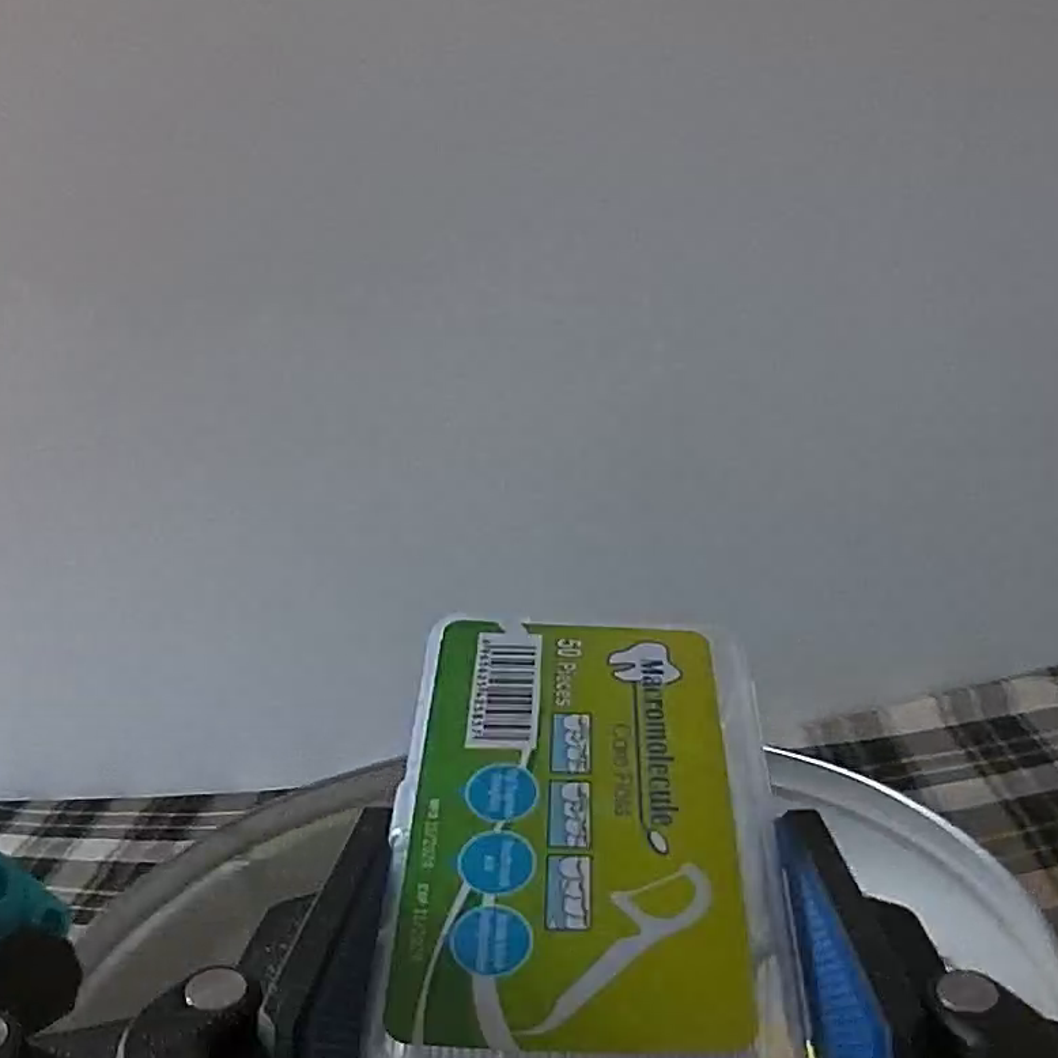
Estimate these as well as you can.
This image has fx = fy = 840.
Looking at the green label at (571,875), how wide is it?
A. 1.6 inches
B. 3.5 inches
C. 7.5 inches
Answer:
A.
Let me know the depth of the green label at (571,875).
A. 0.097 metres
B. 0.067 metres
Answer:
A.
